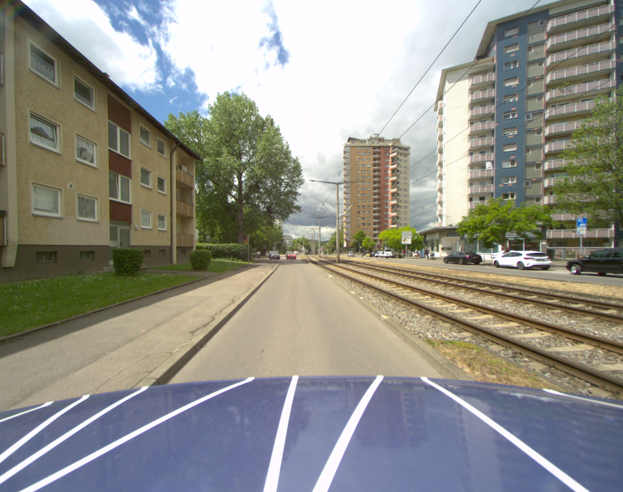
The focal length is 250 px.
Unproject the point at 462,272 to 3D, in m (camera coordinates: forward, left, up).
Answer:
(18.01, -10.31, -1.85)

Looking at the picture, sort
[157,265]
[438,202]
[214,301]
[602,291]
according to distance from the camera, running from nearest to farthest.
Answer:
[214,301], [602,291], [157,265], [438,202]

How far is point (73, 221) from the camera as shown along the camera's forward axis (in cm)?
1062

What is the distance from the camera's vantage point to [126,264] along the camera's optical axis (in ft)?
33.3

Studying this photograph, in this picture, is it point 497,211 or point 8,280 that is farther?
point 497,211

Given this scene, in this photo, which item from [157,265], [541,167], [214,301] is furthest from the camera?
[541,167]

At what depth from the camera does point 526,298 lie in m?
9.53

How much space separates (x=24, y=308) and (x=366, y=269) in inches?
806

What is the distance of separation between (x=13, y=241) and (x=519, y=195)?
58731mm

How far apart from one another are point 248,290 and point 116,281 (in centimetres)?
547

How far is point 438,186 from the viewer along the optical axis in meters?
57.6

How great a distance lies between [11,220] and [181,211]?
1227 cm

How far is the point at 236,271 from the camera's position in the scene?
56.9 ft

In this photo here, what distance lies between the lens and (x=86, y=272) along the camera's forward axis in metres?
11.3

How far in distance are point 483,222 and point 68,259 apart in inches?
1194

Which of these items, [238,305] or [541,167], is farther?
[541,167]

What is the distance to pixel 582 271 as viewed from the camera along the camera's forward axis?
639 inches

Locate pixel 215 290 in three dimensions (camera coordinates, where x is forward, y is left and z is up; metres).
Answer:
(9.37, 3.75, -1.73)

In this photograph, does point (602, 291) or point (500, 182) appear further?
point (500, 182)

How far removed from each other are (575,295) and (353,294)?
7601 mm

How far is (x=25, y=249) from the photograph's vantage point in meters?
8.69

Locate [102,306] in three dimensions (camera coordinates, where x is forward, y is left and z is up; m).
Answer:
(6.21, 5.53, -1.60)

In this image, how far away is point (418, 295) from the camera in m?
9.71
